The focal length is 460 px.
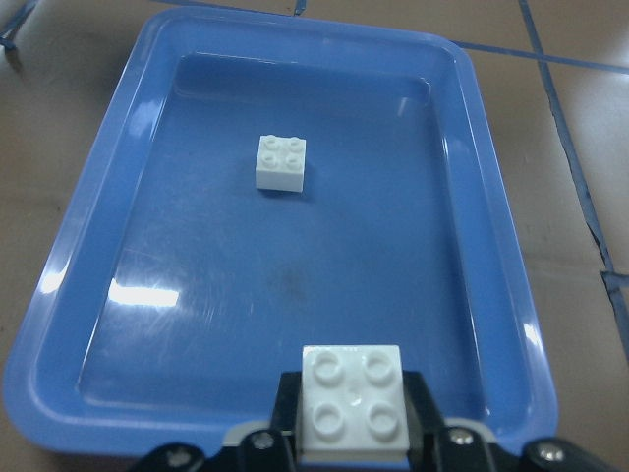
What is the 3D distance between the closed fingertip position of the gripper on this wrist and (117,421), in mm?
113

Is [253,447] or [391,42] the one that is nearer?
[253,447]

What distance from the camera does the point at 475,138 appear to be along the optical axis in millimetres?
327

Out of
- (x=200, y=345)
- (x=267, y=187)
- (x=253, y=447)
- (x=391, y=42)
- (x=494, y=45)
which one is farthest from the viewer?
(x=494, y=45)

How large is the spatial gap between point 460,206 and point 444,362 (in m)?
0.115

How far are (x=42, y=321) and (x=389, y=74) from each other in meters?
0.325

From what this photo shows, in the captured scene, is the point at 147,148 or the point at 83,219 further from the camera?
the point at 147,148

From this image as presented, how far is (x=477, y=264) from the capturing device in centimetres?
29.0

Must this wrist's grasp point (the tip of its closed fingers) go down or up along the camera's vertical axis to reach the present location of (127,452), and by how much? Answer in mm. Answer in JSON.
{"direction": "down", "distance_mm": 35}

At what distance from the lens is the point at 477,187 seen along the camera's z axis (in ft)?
1.019

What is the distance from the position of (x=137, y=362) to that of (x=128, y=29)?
0.996 ft

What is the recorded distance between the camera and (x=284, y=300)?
273mm

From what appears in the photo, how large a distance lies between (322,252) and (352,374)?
0.152m

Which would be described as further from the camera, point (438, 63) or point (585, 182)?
point (438, 63)

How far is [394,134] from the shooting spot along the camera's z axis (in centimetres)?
36.2

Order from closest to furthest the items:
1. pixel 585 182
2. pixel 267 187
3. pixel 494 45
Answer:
pixel 267 187 → pixel 585 182 → pixel 494 45

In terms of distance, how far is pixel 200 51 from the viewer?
388 millimetres

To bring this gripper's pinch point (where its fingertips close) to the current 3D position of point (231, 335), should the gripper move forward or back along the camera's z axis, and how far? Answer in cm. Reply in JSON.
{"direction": "forward", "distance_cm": 9.7}

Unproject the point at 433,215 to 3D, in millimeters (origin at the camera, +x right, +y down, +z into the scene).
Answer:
(82, -14, 321)

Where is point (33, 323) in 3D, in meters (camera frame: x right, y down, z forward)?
(-0.137, 0.042, 0.221)

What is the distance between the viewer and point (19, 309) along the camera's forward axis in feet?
0.832

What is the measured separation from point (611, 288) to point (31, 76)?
45.3 cm

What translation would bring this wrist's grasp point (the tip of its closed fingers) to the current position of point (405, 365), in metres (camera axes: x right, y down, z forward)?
(0.038, 0.015, 0.099)

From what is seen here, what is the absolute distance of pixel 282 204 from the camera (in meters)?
0.312

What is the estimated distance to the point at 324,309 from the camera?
27.2 centimetres

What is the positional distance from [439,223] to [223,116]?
18.2 centimetres

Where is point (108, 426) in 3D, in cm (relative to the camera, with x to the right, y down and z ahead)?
(-9.1, 8.3, 20.0)
